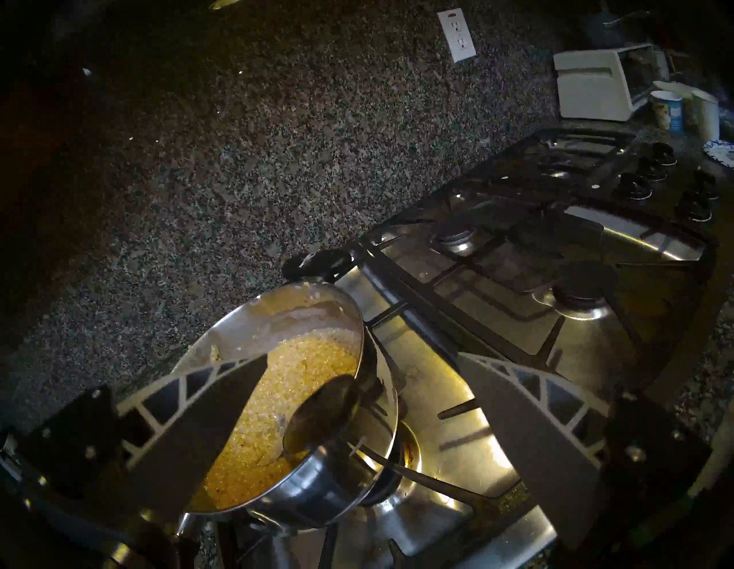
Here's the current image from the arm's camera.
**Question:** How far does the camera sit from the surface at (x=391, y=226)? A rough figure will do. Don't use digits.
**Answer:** five hundred thirty-seven millimetres

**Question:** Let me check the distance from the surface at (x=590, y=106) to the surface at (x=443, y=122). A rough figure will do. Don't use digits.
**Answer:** four hundred thirty-five millimetres

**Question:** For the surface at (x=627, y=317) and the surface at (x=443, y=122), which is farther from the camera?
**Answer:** the surface at (x=443, y=122)

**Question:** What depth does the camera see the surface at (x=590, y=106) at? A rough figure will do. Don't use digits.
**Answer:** five hundred ninety-five millimetres

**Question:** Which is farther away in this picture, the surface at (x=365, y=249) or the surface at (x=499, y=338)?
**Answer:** the surface at (x=365, y=249)

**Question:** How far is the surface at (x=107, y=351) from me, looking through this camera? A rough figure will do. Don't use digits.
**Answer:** five hundred two millimetres

